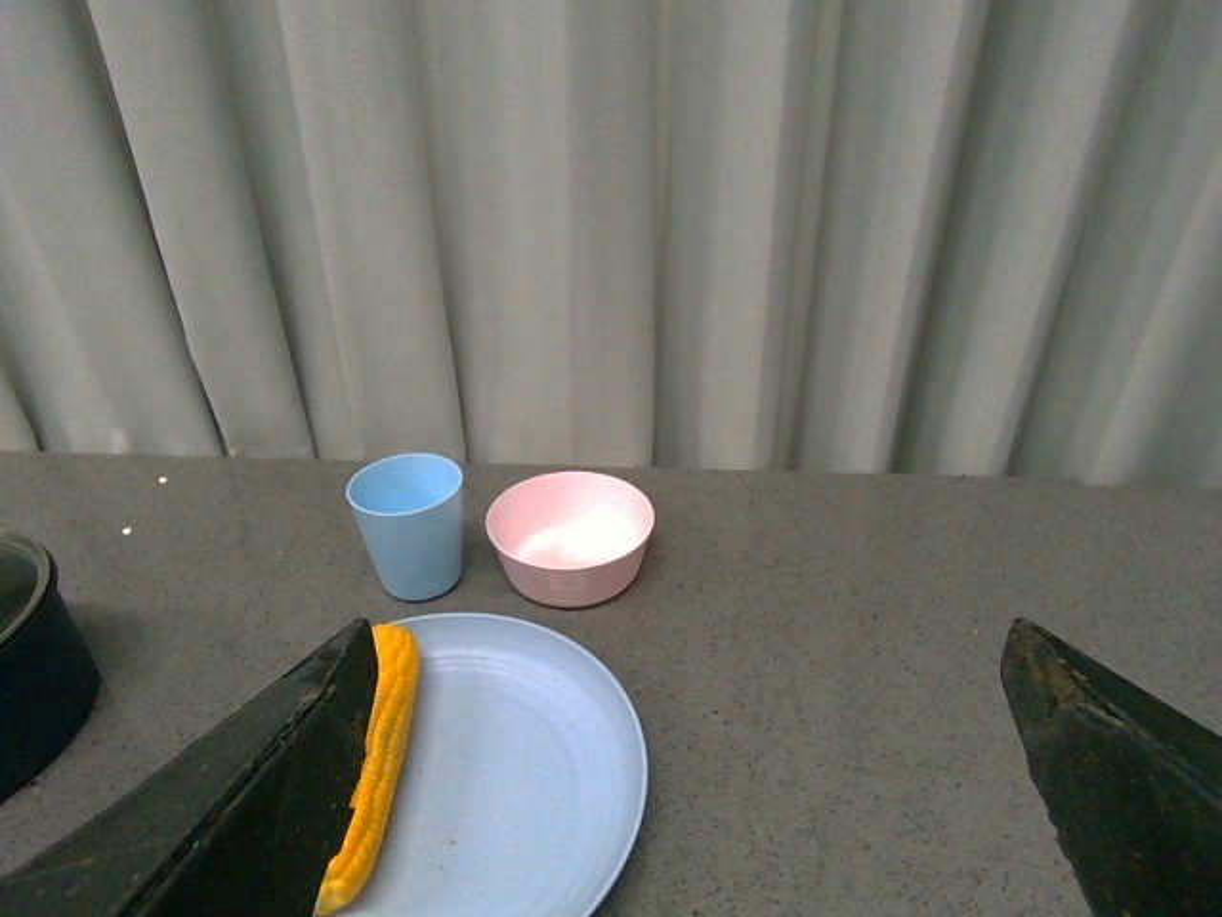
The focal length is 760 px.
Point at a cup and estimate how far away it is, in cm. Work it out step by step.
Pixel: (409, 553)
Edge pixels: (404, 455), (404, 598)
Apparent size = 598 - 455 = 143 px
Real size ≈ 10.1 cm
Distance from the camera = focal length · real size / apparent size = 760 · 10.1 / 143 = 53.7 cm
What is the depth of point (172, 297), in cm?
63.5
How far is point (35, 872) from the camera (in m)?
0.061
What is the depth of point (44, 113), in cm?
54.8
